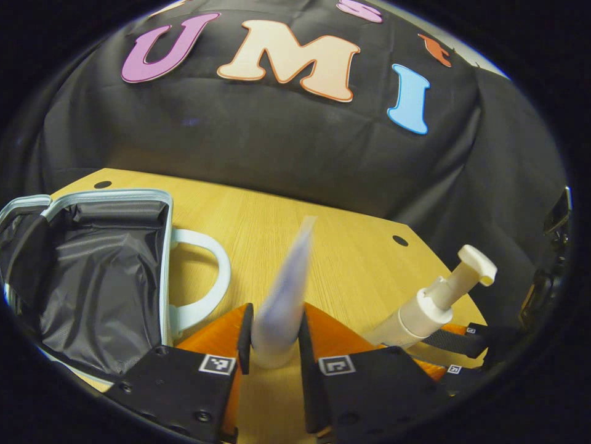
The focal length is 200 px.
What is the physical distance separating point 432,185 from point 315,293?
1.927 ft

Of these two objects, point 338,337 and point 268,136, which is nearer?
point 338,337

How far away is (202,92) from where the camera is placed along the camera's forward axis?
0.348 meters

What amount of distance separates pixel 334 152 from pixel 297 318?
0.467m

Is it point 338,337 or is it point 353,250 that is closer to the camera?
point 338,337

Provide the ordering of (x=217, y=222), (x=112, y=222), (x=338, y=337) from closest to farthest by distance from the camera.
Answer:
(x=338, y=337) → (x=112, y=222) → (x=217, y=222)

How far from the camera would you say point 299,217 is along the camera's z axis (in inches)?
18.39

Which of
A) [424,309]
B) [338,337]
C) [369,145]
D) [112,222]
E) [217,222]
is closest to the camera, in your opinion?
[338,337]

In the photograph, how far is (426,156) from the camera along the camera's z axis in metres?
0.500

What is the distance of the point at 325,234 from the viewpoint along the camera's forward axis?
1.428 feet

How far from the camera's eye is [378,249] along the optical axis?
1.462ft

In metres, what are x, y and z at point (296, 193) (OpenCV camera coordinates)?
(0.003, -0.089, 0.535)

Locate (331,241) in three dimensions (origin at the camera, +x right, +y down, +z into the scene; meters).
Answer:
(0.078, 0.047, 0.416)

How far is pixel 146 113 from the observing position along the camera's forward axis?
0.341 metres

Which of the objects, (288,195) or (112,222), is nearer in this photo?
(112,222)

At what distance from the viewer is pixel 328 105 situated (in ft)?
1.351

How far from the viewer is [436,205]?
0.589m

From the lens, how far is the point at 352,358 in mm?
64

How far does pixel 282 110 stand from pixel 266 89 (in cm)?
7.5

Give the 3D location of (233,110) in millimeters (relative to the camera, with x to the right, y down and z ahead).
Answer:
(-144, -312, 392)

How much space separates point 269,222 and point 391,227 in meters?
0.415

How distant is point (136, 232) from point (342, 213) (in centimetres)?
51.1

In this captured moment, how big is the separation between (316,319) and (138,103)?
65.5 cm
